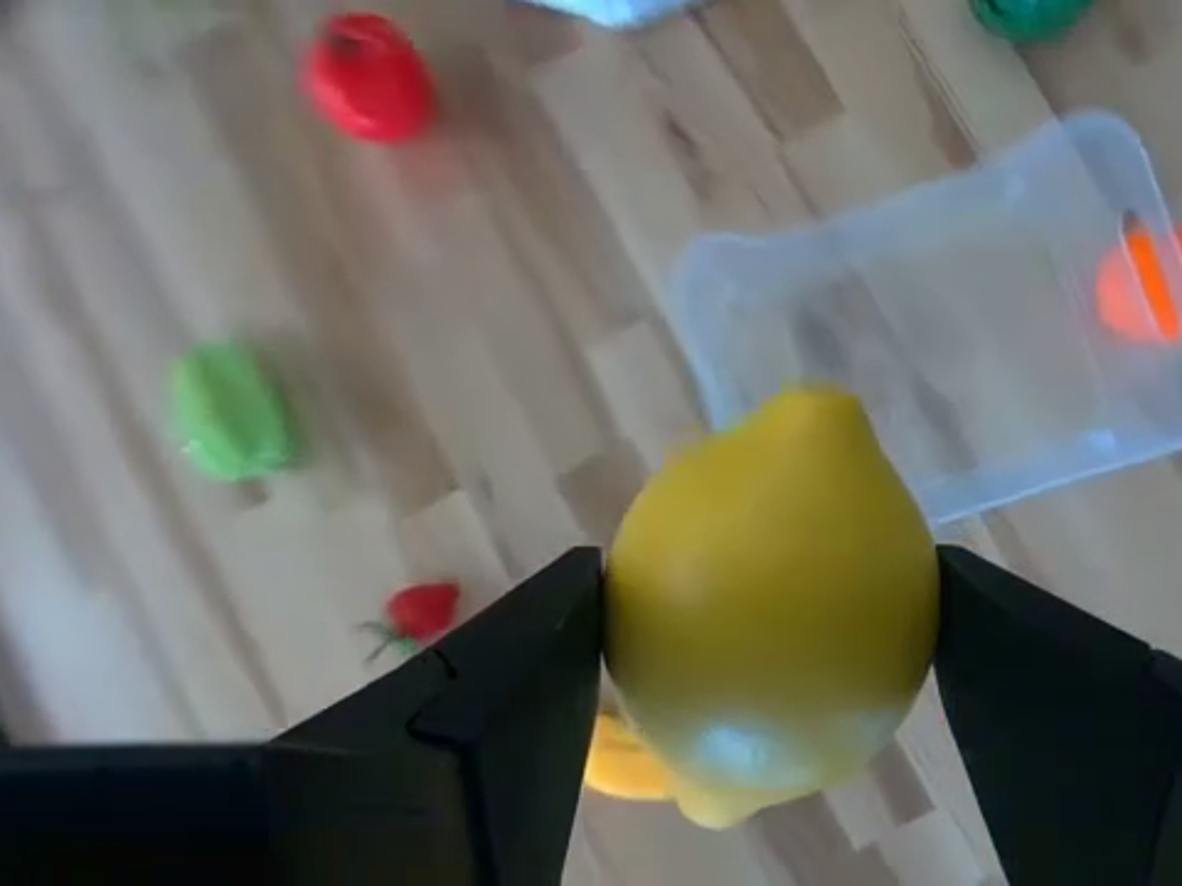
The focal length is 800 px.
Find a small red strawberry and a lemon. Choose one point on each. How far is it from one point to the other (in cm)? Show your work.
Small red strawberry: at (419, 611), depth ~ 39.5 cm
Lemon: at (769, 586), depth ~ 9.0 cm
Difference across the image ~ 16.3 cm
Depth difference = 39.5 - 9.0 = 30.5 cm
Straight-line distance = sqrt(difference across the image**2 + depth difference**2) = sqrt(16.3**2 + 30.5**2) = 34.6 cm
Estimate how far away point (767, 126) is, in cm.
39.9
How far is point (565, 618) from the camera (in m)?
0.082
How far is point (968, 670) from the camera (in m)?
0.093
